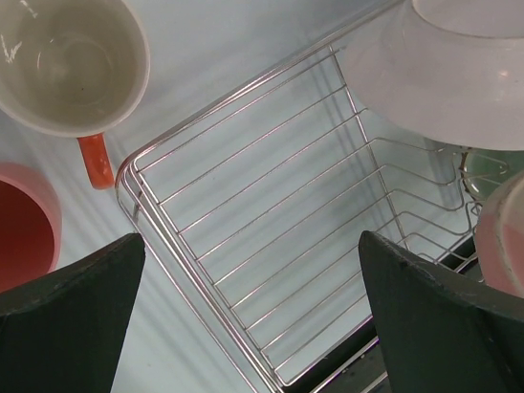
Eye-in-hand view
Relative to the mug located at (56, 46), does the gripper go toward or away from it when sliding slightly left in the camera's view? Answer: toward
If a plan requires the mug to be left of the gripper in the camera view, is that requirement met? Answer: yes
